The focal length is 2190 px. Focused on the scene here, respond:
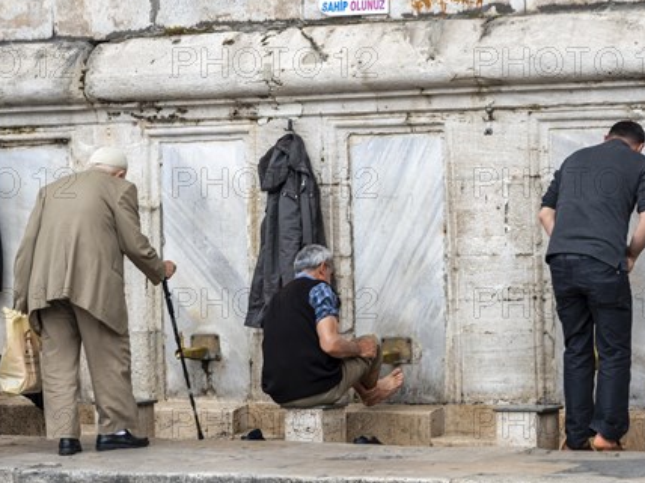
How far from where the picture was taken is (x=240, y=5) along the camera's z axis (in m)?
12.9

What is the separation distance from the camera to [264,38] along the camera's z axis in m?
12.7

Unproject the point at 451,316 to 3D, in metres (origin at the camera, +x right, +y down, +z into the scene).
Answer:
(0.73, 0.43, 12.37)

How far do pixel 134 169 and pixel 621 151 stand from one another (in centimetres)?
325

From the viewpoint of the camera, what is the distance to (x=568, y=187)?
1127 cm

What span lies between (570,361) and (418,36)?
7.33 feet

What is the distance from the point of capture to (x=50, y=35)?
43.8 ft

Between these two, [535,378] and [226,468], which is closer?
[226,468]

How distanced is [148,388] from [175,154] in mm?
1407

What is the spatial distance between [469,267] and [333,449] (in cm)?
177

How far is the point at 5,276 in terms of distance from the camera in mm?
13507

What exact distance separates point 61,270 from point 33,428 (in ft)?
7.57

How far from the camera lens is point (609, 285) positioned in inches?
436

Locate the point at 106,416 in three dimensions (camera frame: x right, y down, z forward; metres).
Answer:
(-1.11, 0.90, 11.24)

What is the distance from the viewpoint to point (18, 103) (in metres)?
13.3

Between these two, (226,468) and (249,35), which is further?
(249,35)

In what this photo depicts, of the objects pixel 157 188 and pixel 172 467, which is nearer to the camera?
pixel 172 467

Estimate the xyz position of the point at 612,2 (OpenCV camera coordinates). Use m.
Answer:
(1.59, -1.32, 12.04)

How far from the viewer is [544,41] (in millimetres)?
11978

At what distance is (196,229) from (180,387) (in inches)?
37.3

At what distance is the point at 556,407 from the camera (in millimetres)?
11548
